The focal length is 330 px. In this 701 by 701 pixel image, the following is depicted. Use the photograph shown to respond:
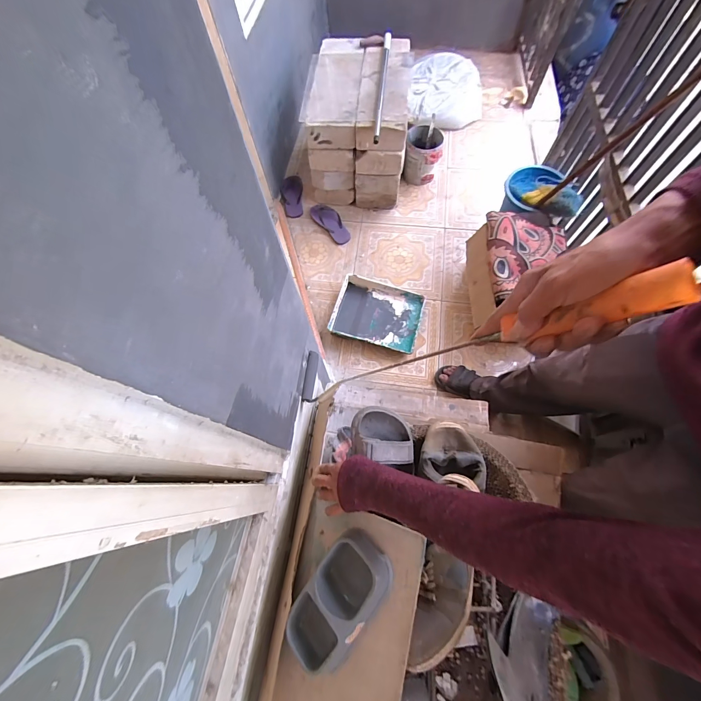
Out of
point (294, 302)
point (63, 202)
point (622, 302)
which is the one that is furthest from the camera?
point (294, 302)

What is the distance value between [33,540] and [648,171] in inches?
58.34

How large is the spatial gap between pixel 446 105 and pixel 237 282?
203.3cm

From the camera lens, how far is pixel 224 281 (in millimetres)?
307

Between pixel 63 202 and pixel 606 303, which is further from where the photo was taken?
pixel 606 303

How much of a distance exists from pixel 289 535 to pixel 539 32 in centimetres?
251.9

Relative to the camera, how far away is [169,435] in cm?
26.1

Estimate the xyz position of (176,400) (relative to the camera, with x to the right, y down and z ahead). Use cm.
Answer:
(-13.1, 3.7, 24.9)

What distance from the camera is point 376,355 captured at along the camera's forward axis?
133.1 cm

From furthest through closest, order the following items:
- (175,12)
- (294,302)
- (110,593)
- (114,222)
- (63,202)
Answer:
(294,302) → (110,593) → (175,12) → (114,222) → (63,202)

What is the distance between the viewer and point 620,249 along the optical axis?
0.247 metres

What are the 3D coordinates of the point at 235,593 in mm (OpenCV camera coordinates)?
(-167, 355, 480)

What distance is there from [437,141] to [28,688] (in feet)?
6.332

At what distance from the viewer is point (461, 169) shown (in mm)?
1749

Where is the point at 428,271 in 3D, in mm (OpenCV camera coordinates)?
(354, -357, 1493)

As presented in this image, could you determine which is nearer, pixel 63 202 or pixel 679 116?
pixel 63 202

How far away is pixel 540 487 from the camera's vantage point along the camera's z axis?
2.259 ft

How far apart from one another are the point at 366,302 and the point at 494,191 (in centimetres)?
93.4

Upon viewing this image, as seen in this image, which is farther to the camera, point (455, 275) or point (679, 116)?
point (455, 275)

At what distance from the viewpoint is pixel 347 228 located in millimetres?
1600

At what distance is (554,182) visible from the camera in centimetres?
135.4

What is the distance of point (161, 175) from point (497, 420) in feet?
4.208

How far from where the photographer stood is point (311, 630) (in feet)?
1.712
